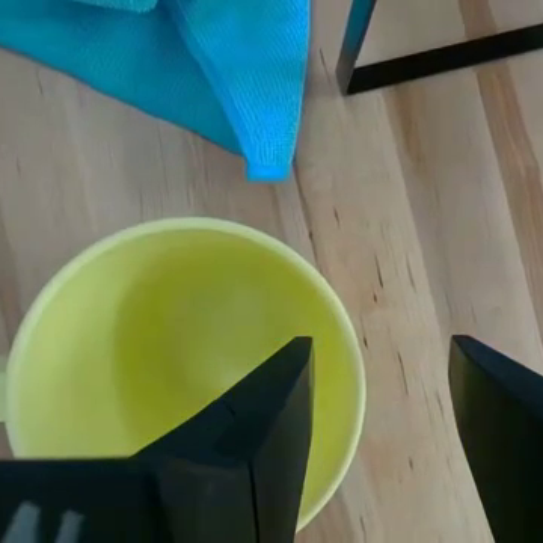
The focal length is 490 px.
Where does the blue cloth at column 199, row 59 sit laterally compared with the fingertips?
(1) left: 0.067 m
(2) right: 0.067 m
1

In the gripper's frame of reference, is the blue cloth at column 199, row 59 up or down from the jaws' axis, and how much?
(1) down: 0.067 m
(2) up: 0.067 m
2

Robot, how far forward along the tool axis is the blue cloth at column 199, row 59 from your fingertips?
(1) 0.114 m
(2) 0.185 m
(3) 0.300 m
1

